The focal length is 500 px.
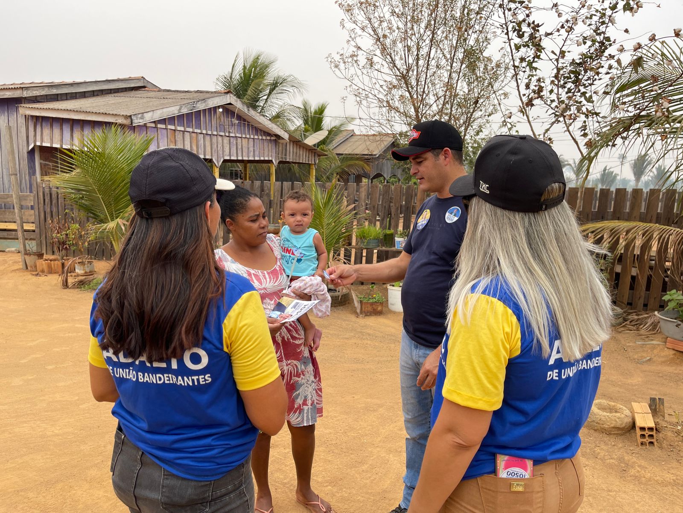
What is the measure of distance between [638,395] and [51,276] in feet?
32.2

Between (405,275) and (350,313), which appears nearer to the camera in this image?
(405,275)

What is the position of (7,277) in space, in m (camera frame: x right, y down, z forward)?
(-6.30, 0.39, 9.41)

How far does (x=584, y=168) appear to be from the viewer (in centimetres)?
570

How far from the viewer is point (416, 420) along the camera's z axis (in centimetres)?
268

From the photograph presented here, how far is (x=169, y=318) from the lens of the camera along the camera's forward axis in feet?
4.54

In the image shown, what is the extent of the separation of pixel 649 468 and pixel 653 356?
2.91 m

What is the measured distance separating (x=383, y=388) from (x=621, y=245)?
11.1 ft

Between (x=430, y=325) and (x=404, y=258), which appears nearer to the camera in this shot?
(x=430, y=325)

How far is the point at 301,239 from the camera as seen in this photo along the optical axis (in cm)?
425

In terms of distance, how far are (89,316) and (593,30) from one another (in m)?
7.80

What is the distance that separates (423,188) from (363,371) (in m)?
3.07

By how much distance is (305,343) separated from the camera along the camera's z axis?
2816 millimetres

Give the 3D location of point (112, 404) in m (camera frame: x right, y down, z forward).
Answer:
(-2.04, 1.31, 4.42)

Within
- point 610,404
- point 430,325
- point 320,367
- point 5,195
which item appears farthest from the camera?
point 5,195

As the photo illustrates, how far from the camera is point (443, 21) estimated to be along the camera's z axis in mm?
8469

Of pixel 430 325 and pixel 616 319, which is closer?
pixel 430 325

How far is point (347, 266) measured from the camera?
306cm

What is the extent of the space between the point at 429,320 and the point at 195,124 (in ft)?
37.8

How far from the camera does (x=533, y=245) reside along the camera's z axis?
4.54 feet

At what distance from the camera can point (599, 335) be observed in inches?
54.5

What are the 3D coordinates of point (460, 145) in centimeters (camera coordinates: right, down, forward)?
(69, -64, 288)

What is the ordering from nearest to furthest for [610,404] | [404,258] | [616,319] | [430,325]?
[430,325] → [404,258] → [610,404] → [616,319]
